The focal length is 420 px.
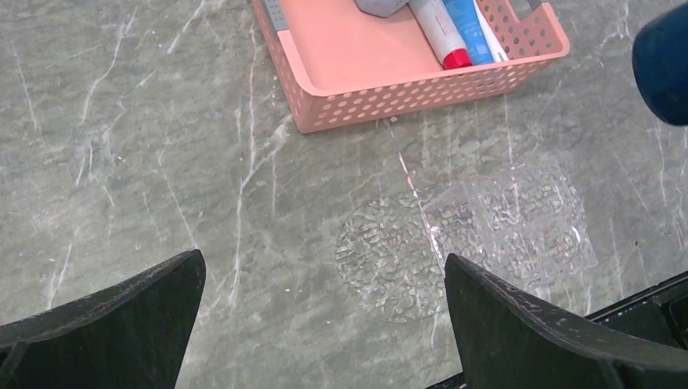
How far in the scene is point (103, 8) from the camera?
403 mm

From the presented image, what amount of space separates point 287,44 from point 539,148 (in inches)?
12.42

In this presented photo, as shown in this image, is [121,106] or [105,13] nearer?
[121,106]

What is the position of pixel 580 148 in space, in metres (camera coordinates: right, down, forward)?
(0.283, -0.055, 0.509)

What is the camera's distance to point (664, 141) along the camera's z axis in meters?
0.554

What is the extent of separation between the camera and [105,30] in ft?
1.297

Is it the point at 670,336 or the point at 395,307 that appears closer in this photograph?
the point at 395,307

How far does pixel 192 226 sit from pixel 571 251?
15.30 inches

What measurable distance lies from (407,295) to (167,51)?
323 mm

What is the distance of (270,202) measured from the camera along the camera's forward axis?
382mm

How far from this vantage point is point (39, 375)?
0.067m

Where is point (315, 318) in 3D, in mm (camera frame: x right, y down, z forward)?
(-25, 107, 358)

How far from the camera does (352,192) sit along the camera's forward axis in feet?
1.338

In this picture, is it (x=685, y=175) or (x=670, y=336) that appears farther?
(x=685, y=175)

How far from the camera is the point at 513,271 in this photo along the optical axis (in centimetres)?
42.6

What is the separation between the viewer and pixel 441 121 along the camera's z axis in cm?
46.5

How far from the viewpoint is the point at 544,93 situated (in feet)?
1.714

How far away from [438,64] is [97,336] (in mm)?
468

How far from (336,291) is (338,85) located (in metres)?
0.210

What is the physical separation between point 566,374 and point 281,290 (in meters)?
0.309

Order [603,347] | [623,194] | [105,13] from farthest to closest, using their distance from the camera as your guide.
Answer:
1. [623,194]
2. [105,13]
3. [603,347]

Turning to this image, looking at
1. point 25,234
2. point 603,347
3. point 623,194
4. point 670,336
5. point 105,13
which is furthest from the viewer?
point 623,194

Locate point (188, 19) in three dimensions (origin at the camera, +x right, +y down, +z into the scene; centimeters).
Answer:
(-15.4, -17.4, 42.3)
